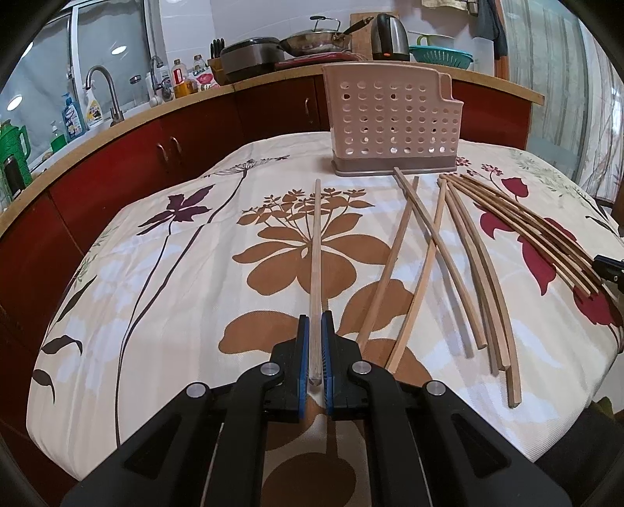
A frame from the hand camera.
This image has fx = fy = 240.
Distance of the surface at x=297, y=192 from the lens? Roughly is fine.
27 cm
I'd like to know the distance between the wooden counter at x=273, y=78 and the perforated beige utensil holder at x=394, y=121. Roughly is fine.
71 cm
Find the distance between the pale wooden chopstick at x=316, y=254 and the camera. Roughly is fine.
18 cm
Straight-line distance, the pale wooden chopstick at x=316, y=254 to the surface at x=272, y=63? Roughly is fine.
110 cm
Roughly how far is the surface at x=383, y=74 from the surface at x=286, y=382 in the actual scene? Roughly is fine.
29 cm
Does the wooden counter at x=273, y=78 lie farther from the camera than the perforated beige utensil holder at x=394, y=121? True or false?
True
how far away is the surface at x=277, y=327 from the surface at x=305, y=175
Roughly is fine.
23 cm
